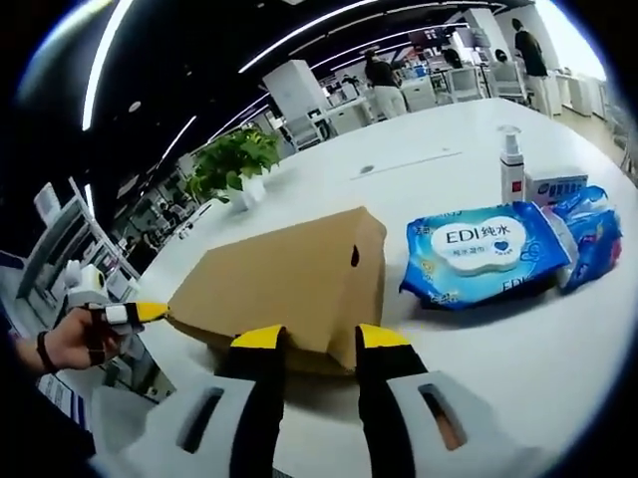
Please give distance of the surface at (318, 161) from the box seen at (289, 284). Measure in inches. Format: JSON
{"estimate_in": 29.0}
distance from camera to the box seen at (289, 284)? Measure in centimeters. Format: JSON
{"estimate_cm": 15.6}
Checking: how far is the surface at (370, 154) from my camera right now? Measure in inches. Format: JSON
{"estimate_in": 23.7}
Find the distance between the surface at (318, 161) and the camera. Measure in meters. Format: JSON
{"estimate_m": 0.813}
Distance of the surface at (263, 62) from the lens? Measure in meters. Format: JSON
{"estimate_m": 3.471}
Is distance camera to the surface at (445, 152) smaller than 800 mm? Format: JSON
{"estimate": true}
